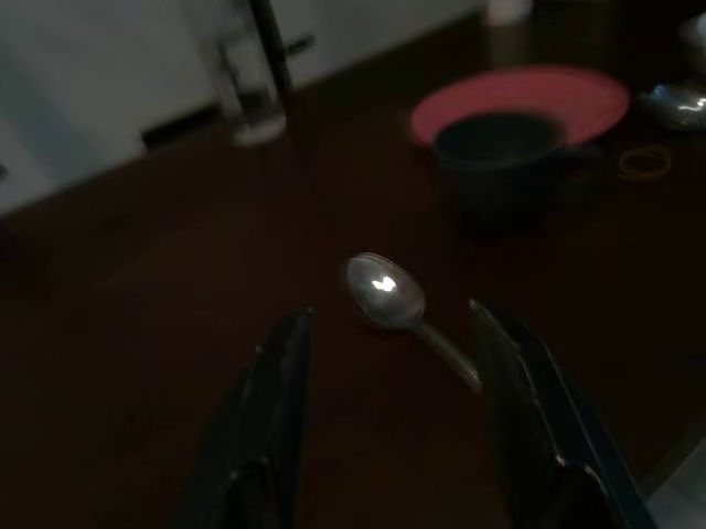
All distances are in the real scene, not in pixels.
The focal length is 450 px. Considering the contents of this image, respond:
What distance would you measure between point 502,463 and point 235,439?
48 mm

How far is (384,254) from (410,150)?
155mm

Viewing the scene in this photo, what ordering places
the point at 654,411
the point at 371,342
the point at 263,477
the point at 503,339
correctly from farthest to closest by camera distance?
the point at 371,342 → the point at 654,411 → the point at 503,339 → the point at 263,477

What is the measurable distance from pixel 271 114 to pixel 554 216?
1.188 feet

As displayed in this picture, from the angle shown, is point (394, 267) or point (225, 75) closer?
point (394, 267)

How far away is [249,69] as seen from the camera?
50.3cm

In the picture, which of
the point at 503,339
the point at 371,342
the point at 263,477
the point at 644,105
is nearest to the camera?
the point at 263,477

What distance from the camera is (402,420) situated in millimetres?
214

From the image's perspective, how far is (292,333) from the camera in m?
0.092

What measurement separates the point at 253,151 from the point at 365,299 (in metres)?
0.308

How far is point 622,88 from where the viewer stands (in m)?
0.416

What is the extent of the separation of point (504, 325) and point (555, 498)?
0.034 m

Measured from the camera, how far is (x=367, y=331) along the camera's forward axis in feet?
0.878

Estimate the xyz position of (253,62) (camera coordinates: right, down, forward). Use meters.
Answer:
(-0.118, -0.225, 0.505)

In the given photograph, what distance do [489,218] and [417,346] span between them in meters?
0.105

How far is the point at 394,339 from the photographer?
259mm

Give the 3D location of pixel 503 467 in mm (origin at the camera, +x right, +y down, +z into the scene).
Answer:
(26, 37, 81)

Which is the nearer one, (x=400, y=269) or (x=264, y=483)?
(x=264, y=483)

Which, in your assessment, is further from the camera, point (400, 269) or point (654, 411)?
point (400, 269)

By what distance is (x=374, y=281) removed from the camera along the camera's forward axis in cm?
27.8

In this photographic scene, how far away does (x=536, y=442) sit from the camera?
7.1cm

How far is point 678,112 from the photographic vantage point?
1.164 feet

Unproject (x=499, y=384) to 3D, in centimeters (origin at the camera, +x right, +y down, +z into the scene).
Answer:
(2.8, 2.4, 8.8)
